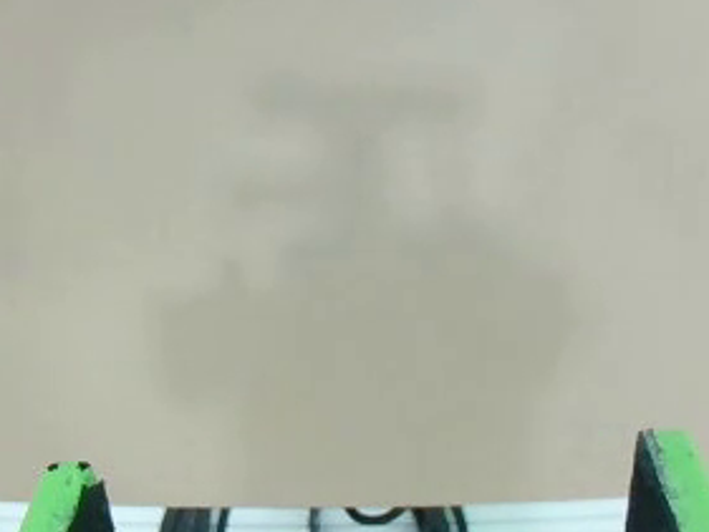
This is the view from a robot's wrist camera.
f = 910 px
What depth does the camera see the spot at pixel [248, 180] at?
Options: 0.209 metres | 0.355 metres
0.355 metres

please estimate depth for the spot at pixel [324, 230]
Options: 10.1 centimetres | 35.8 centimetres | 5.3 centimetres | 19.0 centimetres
35.8 centimetres

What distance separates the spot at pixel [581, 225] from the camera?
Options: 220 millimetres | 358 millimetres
358 millimetres

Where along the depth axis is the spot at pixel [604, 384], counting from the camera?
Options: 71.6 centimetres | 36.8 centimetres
36.8 centimetres

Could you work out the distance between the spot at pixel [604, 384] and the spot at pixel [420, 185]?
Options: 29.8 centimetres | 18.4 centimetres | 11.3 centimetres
11.3 centimetres

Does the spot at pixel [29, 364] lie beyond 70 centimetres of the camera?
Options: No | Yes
No

